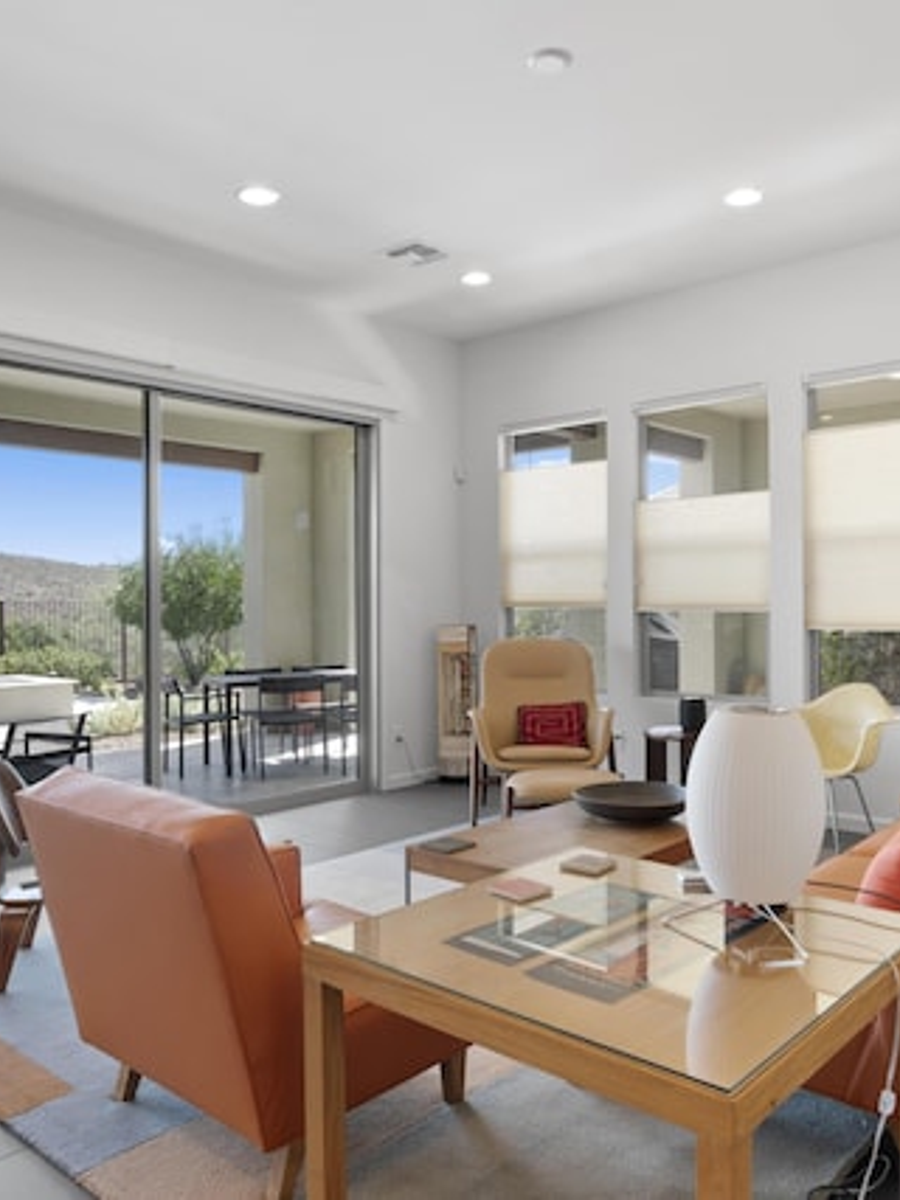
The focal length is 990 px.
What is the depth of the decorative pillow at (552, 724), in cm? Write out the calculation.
Opposite edges: (516, 724), (588, 724)
Real span ≈ 38.2 cm
Apparent span = 588 - 516 = 72 px
Depth = focal length × real span / apparent span = 990 × 38.2 / 72 = 525.2 cm
